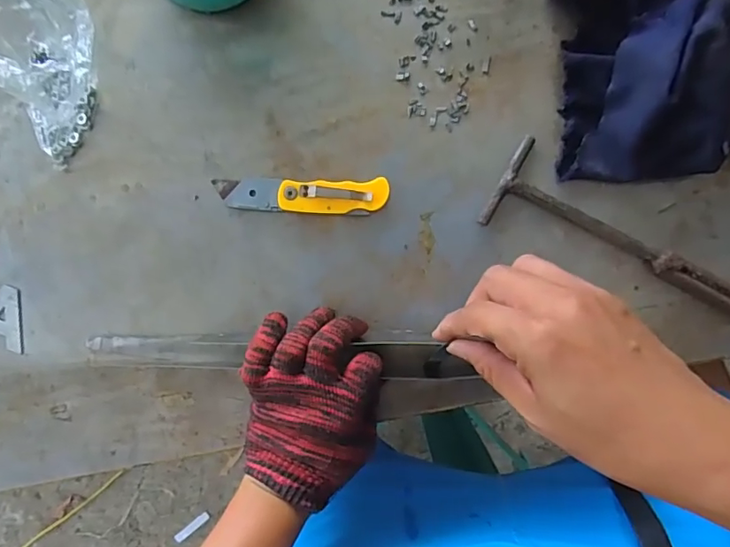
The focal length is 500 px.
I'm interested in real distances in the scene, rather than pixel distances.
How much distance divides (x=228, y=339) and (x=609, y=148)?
0.345 m

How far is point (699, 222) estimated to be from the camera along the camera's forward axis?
42.5 cm

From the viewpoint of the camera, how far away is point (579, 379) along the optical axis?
0.236 metres

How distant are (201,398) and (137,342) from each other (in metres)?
0.074

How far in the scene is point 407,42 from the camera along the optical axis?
0.420 m

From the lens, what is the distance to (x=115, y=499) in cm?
120.5

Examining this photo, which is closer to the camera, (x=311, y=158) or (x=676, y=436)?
(x=676, y=436)

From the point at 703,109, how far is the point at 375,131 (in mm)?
241

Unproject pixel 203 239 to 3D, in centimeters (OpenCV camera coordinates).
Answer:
(-13.9, -3.0, 42.5)

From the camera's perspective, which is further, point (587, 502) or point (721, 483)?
point (587, 502)

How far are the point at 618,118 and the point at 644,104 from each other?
19 mm

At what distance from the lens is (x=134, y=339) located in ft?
1.401

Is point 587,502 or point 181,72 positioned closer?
point 181,72

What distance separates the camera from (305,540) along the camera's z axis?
0.447 m

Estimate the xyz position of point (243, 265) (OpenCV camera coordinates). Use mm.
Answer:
(-104, -7, 426)

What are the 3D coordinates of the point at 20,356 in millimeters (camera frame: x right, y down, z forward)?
(-304, 73, 427)

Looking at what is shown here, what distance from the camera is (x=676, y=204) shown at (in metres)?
0.422

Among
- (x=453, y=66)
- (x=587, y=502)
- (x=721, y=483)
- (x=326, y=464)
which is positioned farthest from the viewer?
(x=587, y=502)

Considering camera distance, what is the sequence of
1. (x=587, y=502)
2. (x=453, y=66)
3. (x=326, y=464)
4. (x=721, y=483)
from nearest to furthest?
(x=721, y=483)
(x=326, y=464)
(x=453, y=66)
(x=587, y=502)

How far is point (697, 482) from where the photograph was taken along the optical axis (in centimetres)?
22.4

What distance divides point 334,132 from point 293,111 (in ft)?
0.130

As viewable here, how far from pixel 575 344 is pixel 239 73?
0.340 metres

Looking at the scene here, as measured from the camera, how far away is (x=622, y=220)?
1.382 feet
